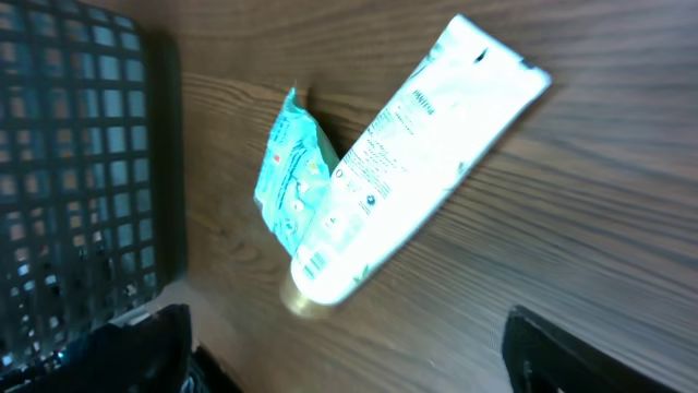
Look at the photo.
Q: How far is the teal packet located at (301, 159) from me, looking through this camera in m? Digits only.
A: 0.244
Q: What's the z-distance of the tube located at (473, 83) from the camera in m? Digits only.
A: 0.158
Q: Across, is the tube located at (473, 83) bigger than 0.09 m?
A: no
